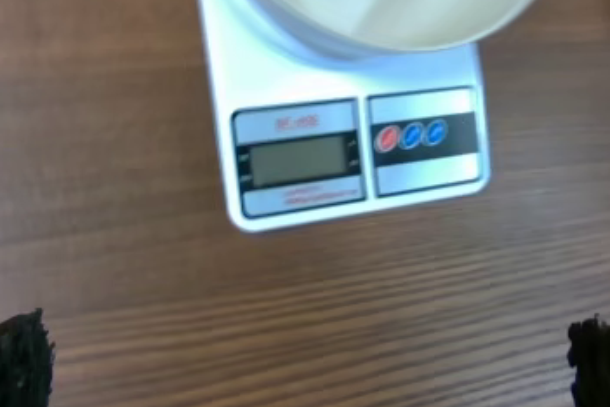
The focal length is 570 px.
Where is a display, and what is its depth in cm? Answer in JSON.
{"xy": [285, 162], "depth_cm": 28.9}
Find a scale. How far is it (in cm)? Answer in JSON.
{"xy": [351, 136], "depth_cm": 30.0}
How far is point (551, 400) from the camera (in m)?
0.346
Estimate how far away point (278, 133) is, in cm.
28.8
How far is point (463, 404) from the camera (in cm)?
32.8
